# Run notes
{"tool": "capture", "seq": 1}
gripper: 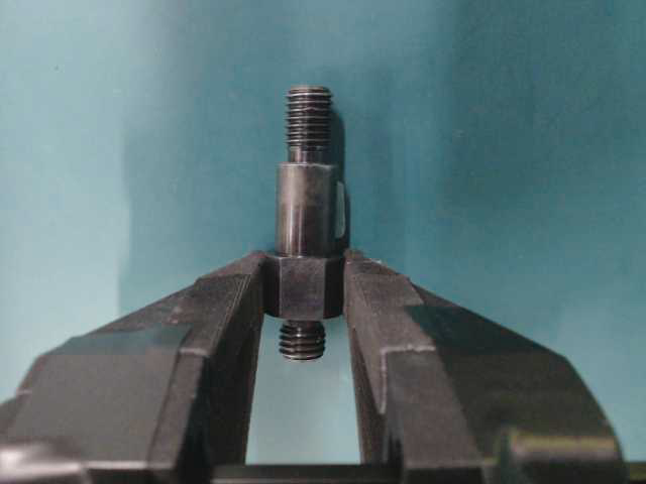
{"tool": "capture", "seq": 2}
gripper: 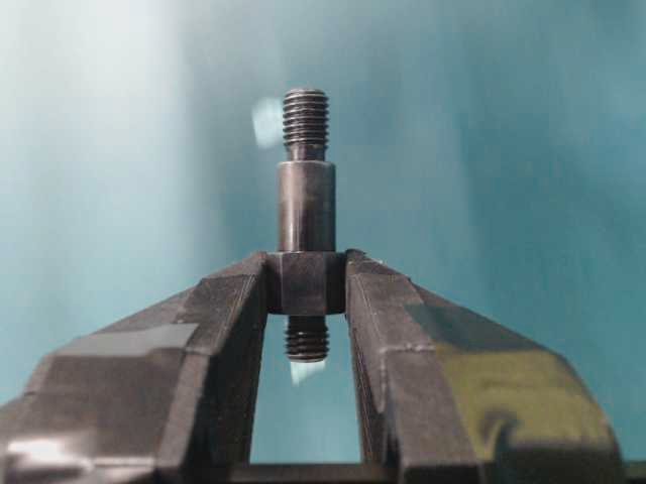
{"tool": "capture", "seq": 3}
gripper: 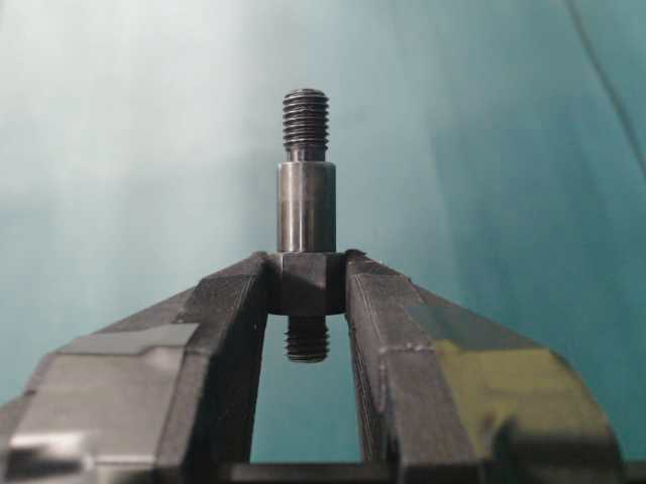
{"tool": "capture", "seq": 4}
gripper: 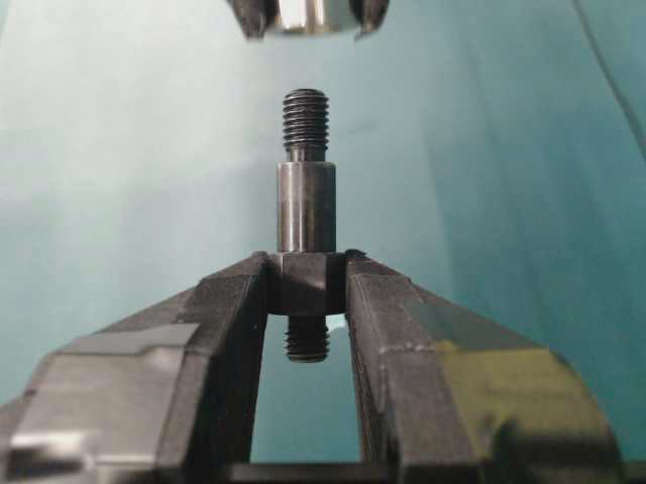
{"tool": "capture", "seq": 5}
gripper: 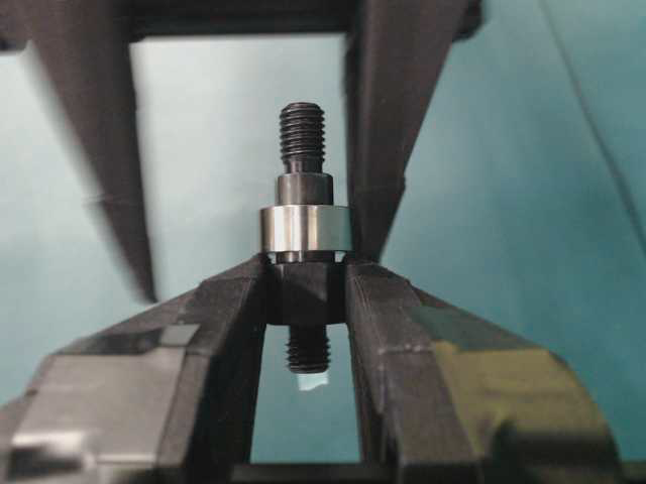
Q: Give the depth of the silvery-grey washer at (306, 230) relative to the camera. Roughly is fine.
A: 6in
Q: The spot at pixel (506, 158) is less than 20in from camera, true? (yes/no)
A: yes
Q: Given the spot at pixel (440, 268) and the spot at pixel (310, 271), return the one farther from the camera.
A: the spot at pixel (440, 268)
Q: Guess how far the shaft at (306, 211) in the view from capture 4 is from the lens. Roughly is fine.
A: 6in
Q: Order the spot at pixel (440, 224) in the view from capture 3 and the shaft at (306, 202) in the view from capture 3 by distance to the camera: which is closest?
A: the shaft at (306, 202) in the view from capture 3
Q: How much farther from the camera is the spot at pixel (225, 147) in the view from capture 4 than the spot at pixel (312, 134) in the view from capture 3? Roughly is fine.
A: 6in
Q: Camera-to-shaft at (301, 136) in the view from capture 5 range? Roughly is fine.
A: 6in
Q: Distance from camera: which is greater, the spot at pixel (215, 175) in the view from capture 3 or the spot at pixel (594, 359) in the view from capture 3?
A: the spot at pixel (215, 175) in the view from capture 3
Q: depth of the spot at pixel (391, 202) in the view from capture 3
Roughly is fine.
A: 11in
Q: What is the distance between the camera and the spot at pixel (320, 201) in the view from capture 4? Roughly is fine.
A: 6in
